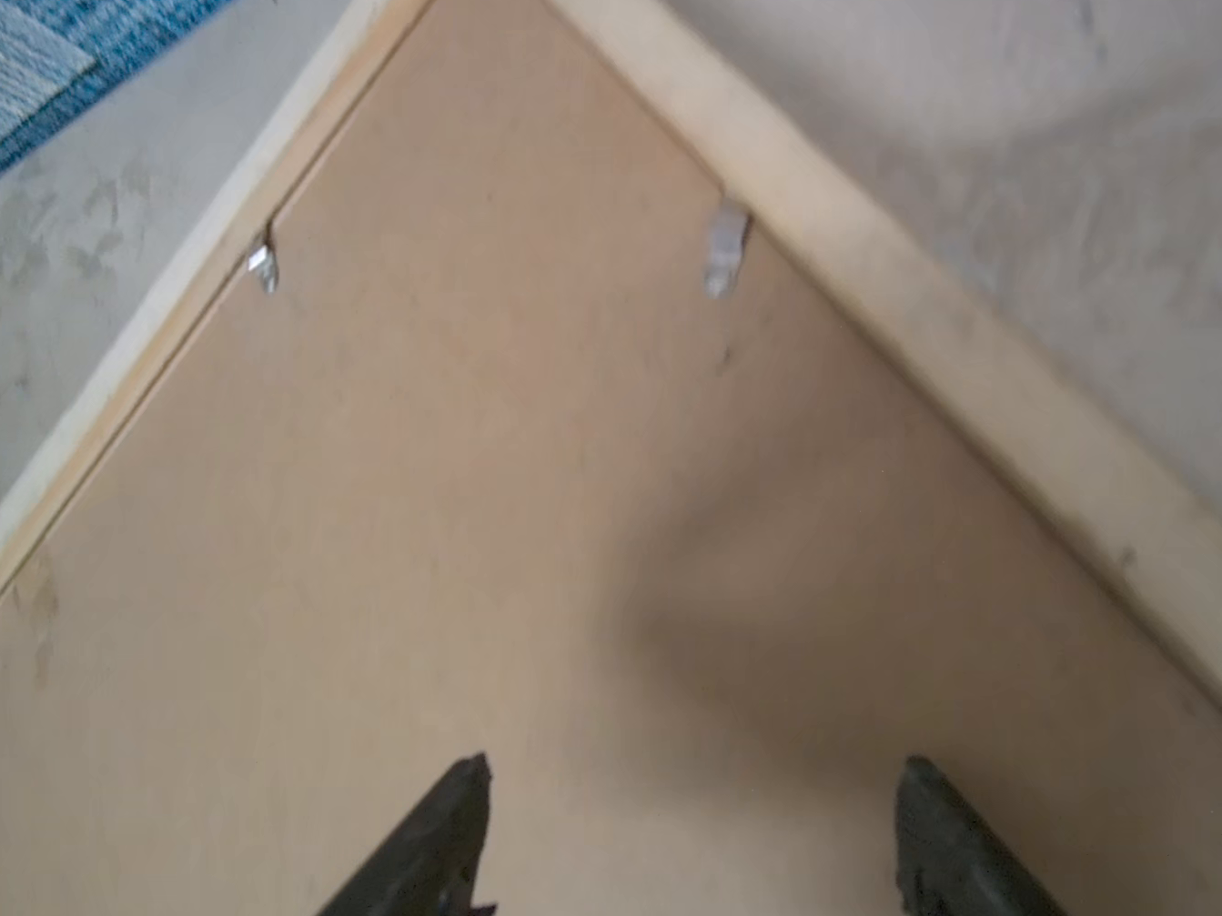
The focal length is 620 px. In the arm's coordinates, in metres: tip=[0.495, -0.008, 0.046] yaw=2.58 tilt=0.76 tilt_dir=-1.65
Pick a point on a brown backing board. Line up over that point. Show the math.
Brown backing board: at (558, 514)
Going straight down, the gripper lands at: (747, 750)
Offset right in the image: about -0.045 m
Offset up in the image: about 0.046 m
Image right, in the arm's axes = (cos(yaw), sin(yaw)) = (cos(2.58), sin(2.58)) = (-0.846, 0.533)
Image up, in the arm's axes = (-sin(yaw), cos(yaw)) = (-0.533, -0.846)
Move = offset right * image right + offset up * image up = -0.045 * (-0.846, 0.533) + 0.046 * (-0.533, -0.846) = (0.014, -0.063) m
New position = tip + move = (0.495, -0.008) + (0.014, -0.063) = (0.509, -0.071) m
Length of the move = sqrt(0.014^2 + (-0.063)^2) = 0.065 m
Lined up to begin with (within 0.02 m)? 0.065 >= 0.02, so no
